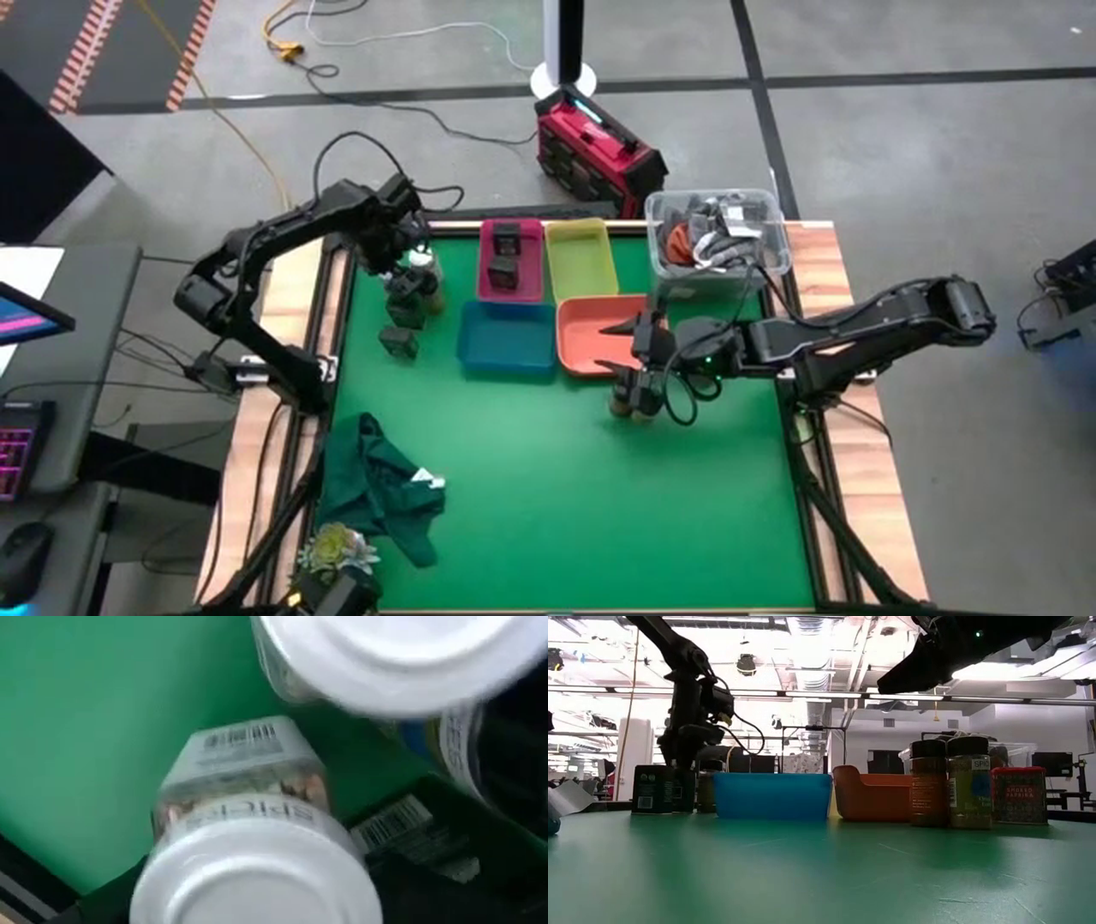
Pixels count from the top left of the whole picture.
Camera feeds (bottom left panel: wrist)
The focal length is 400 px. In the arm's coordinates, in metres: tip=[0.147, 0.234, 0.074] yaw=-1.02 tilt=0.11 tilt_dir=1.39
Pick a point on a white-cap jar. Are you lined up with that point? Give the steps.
White-cap jar: pixel (256, 906)
Where the gripper would land: (271, 874)
Offset right in the image ≈ -0.003 m
Offset up in the image ≈ 0.011 m, ignoring height (the point only appears below the landing spot because of the viewpoint)
Image right, in the arm's axes = (cos(yaw), sin(yaw)) = (cos(-1.02), sin(-1.02)) = (0.523, -0.852)
Image up, in the arm's axes = (-sin(yaw), cos(yaw)) = (0.852, 0.523)
Move = offset right * image right + offset up * image up = -0.003 * (0.523, -0.852) + 0.011 * (0.852, 0.523) = (0.008, 0.008) m
New position = tip + move = (0.147, 0.234) + (0.008, 0.008) = (0.155, 0.242) m
Length of the move = sqrt(0.008^2 + 0.008^2) = 0.011 m
Lined up (within 0.02 m)? 0.011 < 0.02, so yes
